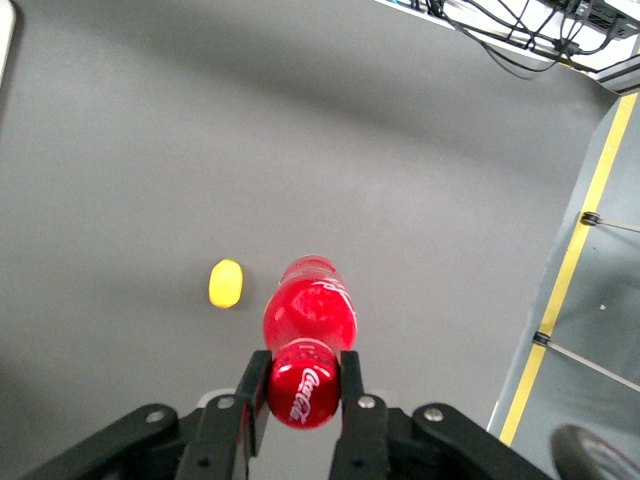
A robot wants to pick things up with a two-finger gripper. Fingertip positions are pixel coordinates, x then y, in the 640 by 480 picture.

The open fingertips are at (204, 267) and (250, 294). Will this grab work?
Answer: Yes

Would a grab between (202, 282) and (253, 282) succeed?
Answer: Yes

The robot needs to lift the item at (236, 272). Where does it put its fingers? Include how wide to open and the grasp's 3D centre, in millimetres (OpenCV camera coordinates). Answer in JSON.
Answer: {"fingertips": [[207, 280], [248, 283]], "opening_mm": 69, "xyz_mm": [-164, 71, 654]}

